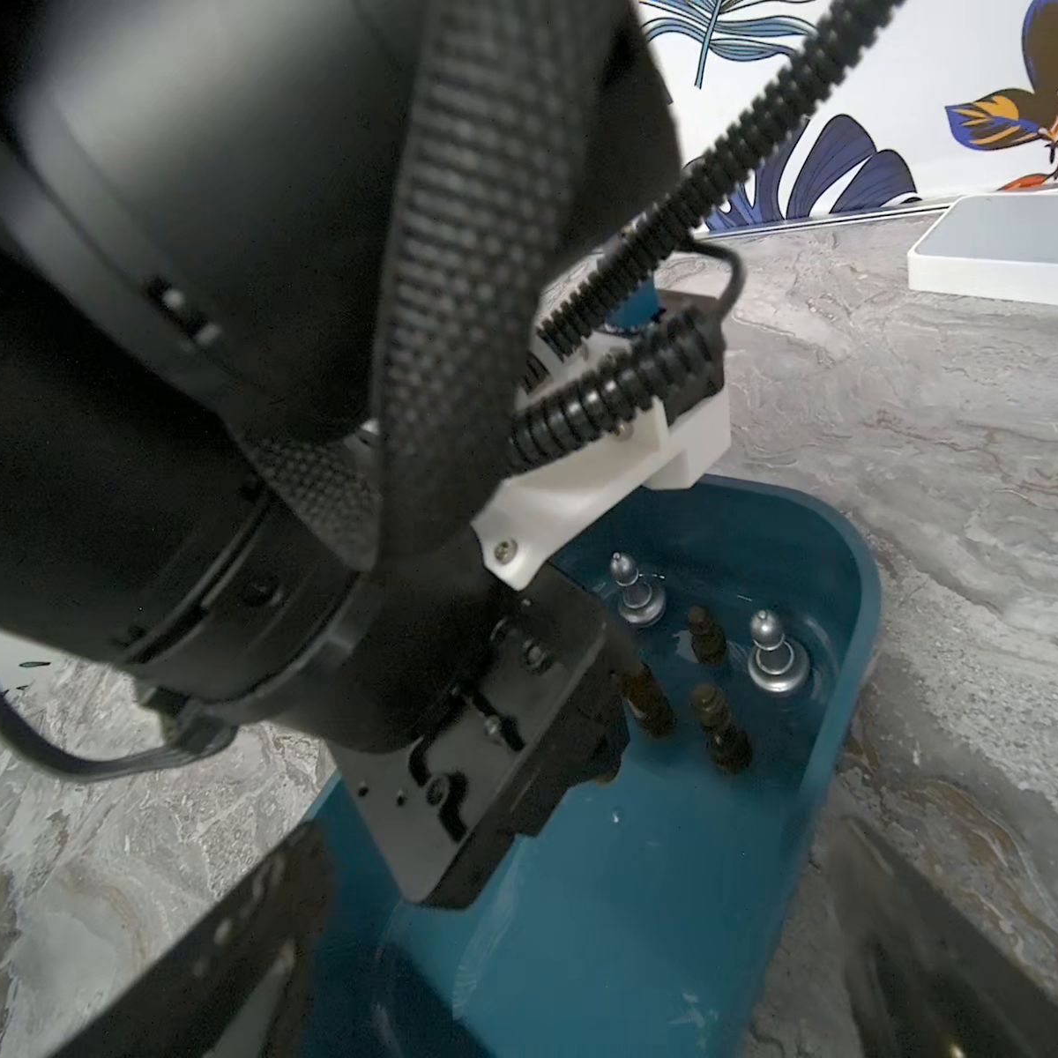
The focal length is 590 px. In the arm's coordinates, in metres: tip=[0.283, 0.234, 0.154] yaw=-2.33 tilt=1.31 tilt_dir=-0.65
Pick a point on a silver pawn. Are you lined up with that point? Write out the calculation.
Silver pawn: at (778, 663)
Spot straight below the gripper: (759, 1030)
Offset right in the picture: about 0.034 m
Offset up in the picture: about 0.107 m
Picture right, in the arm's axes = (cos(yaw), sin(yaw)) = (cos(-2.33), sin(-2.33)) = (-0.688, -0.725)
Picture up, in the arm's axes = (-sin(yaw), cos(yaw)) = (0.725, -0.688)
Move = offset right * picture right + offset up * picture up = 0.034 * (-0.688, -0.725) + 0.107 * (0.725, -0.688) = (0.054, -0.098) m
Target = tip + move = (0.283, 0.234) + (0.054, -0.098) = (0.337, 0.136) m
Distance to move = sqrt(0.054^2 + (-0.098)^2) = 0.112 m
Lined up (within 0.02 m)? 0.112 >= 0.02, so no
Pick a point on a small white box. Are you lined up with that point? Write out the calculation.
Small white box: at (1047, 248)
Spot straight below the gripper: (759, 1030)
Offset right in the picture: about 0.232 m
Offset up in the picture: about 0.305 m
Picture right, in the arm's axes = (cos(yaw), sin(yaw)) = (cos(-2.33), sin(-2.33)) = (-0.688, -0.725)
Picture up, in the arm's axes = (-sin(yaw), cos(yaw)) = (0.725, -0.688)
Move = offset right * picture right + offset up * picture up = 0.232 * (-0.688, -0.725) + 0.305 * (0.725, -0.688) = (0.062, -0.378) m
Target = tip + move = (0.283, 0.234) + (0.062, -0.378) = (0.345, -0.144) m
Distance to move = sqrt(0.062^2 + (-0.378)^2) = 0.383 m
Lined up (within 0.02 m)? 0.383 >= 0.02, so no
